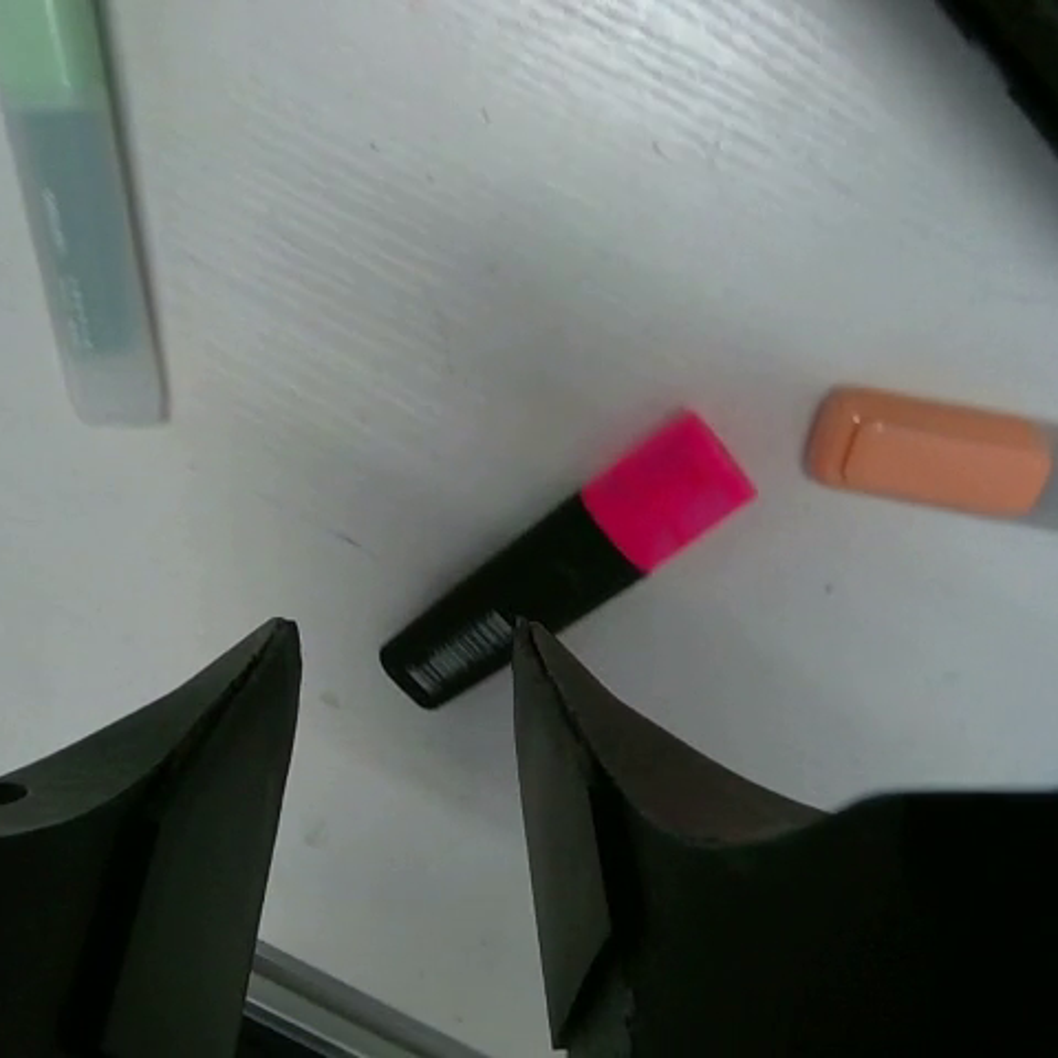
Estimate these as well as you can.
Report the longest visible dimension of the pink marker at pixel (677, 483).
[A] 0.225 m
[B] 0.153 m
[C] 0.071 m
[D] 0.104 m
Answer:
D
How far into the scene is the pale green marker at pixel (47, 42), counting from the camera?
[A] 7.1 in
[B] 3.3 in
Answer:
A
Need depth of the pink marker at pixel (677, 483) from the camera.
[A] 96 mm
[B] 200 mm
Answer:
B
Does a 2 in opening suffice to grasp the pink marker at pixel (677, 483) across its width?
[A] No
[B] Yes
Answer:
B
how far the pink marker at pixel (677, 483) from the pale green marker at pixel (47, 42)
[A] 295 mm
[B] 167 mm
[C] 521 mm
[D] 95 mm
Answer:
B
